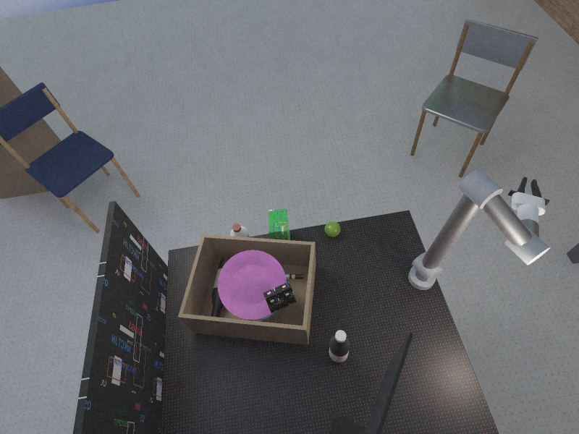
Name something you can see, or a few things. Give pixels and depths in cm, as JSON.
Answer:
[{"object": "plate", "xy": [249, 283], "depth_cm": 121.7}, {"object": "bottle", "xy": [339, 348], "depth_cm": 106.1}, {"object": "box", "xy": [279, 224], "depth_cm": 131.6}]

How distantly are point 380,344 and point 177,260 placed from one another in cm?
81.5

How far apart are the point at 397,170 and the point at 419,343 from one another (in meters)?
1.758

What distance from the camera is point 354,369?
3.886ft

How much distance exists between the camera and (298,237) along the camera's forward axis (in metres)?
1.469

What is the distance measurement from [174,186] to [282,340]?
6.321 ft

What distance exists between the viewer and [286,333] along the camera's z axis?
3.788 feet

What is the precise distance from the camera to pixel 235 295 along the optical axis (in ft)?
3.948

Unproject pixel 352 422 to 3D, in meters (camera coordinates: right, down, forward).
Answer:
(0.185, 0.607, 1.095)

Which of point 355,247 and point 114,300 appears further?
point 355,247

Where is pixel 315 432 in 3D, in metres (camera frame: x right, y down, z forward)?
(0.078, 0.638, 1.097)

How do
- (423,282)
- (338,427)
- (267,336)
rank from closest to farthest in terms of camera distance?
(338,427) < (267,336) < (423,282)

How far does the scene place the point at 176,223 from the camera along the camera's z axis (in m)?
2.639

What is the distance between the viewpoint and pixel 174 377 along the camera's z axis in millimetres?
1213

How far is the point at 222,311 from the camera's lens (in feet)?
4.338

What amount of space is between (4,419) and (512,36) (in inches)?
141.43

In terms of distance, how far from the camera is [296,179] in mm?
2776

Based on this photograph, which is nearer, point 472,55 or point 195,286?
point 195,286
